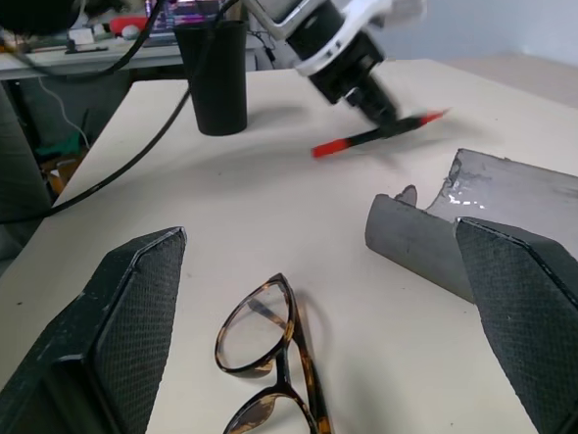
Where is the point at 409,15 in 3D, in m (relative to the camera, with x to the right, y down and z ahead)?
(0.095, -0.159, 0.302)

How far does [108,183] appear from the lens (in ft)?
1.14

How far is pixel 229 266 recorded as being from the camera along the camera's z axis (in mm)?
240

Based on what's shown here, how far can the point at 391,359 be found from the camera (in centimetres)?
17.8

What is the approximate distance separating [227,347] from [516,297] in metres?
0.14

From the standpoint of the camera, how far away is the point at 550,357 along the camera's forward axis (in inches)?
2.64

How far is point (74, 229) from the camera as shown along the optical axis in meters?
0.29

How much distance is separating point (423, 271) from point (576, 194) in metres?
0.11

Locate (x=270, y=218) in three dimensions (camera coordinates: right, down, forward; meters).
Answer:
(-0.014, 0.001, 0.285)

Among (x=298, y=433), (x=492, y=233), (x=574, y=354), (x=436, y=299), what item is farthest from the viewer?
(x=436, y=299)

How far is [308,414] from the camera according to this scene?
14.8cm

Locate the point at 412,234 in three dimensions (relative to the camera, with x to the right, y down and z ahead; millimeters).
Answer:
(70, 10, 219)

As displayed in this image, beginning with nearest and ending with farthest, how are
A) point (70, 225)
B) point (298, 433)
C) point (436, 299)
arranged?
point (298, 433), point (436, 299), point (70, 225)

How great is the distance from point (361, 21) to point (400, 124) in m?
0.10

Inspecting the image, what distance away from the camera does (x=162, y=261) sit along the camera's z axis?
0.08 m

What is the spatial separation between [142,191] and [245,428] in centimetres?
23.6

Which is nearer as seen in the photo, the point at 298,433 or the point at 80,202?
the point at 298,433

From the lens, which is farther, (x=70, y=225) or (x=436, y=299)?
(x=70, y=225)

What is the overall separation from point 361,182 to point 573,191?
0.475 ft

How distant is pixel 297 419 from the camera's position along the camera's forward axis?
155mm

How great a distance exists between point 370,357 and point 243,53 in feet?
1.15

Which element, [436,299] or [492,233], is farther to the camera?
[436,299]

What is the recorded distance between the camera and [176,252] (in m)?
0.09
